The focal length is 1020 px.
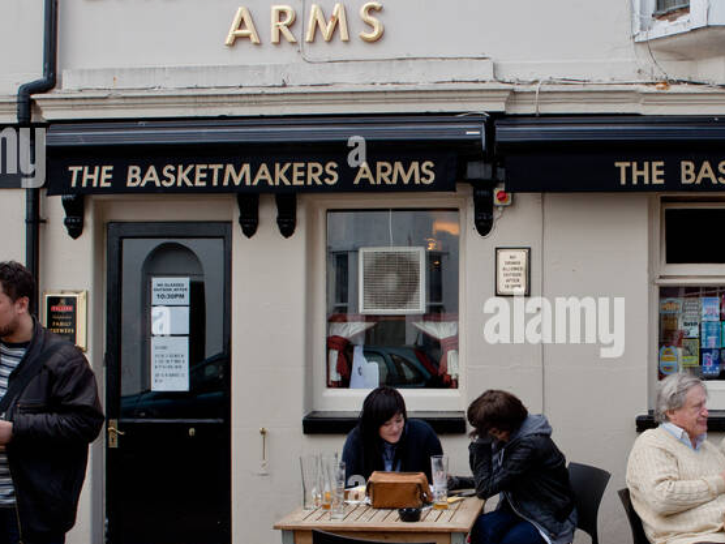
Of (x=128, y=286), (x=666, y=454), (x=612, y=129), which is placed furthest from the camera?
(x=128, y=286)

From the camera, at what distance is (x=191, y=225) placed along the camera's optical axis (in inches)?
303

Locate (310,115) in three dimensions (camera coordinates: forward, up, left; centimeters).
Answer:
(726, 105, 32)

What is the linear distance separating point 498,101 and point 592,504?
9.17 feet

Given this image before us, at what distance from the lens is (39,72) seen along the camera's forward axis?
8.01 m

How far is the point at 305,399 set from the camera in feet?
23.7

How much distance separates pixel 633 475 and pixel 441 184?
8.22ft

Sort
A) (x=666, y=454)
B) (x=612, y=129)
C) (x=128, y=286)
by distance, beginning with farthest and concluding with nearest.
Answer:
(x=128, y=286) > (x=612, y=129) > (x=666, y=454)

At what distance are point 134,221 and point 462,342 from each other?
8.34 ft

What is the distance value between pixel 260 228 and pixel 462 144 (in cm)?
158

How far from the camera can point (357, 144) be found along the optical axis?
6.95 meters

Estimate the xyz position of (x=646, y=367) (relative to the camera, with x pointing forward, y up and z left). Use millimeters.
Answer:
(6647, -631, -1904)

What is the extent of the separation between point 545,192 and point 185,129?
2.45 metres

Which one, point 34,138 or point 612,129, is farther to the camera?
point 34,138

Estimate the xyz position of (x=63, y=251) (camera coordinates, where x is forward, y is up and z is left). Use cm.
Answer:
(778, 12, 206)

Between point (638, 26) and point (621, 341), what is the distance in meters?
2.16

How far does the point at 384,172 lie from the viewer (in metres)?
6.91

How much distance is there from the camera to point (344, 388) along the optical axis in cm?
741

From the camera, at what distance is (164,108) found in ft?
24.9

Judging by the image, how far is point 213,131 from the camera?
23.7 ft

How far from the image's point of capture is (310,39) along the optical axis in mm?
7523

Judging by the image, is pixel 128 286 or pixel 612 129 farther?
pixel 128 286

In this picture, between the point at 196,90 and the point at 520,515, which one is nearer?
the point at 520,515
